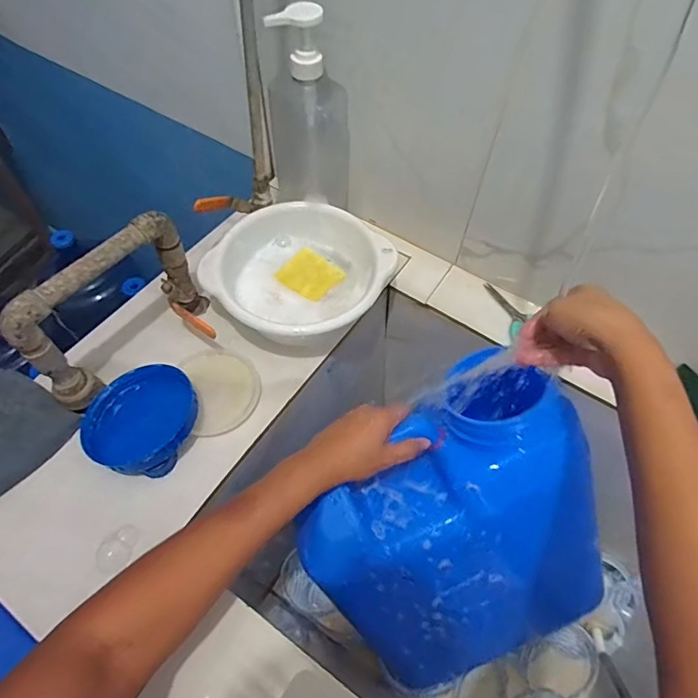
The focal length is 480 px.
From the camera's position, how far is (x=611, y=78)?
1.390 ft

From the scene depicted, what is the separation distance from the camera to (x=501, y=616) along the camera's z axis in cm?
57.6

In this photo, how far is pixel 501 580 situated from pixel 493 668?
35.3 centimetres

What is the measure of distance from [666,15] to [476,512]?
1.502 ft

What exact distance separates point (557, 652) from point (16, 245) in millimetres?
2018

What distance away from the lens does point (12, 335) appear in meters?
0.43

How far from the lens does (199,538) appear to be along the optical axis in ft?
1.23

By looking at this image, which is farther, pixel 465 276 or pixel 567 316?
pixel 465 276

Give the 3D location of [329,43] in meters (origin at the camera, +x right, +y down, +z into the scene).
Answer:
(-0.023, -0.362, 0.569)

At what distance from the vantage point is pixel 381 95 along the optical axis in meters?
0.59

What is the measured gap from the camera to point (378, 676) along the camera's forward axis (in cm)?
76.4

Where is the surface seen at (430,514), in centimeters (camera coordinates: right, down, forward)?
(8.4, 17.0, 49.3)

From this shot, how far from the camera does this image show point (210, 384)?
57.6cm

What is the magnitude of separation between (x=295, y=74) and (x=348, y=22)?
0.313ft

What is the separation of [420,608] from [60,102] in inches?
58.90

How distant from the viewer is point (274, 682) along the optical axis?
45.0 centimetres

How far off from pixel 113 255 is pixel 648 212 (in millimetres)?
541

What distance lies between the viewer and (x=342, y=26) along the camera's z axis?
1.830 ft

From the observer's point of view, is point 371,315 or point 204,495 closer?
point 204,495

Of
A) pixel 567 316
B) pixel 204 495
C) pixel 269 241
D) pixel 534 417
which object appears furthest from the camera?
pixel 269 241

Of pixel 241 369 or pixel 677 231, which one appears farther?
pixel 241 369

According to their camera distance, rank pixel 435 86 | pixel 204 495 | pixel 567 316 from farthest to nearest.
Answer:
pixel 435 86, pixel 204 495, pixel 567 316

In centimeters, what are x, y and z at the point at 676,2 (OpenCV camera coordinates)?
(25.5, -27.0, 37.3)
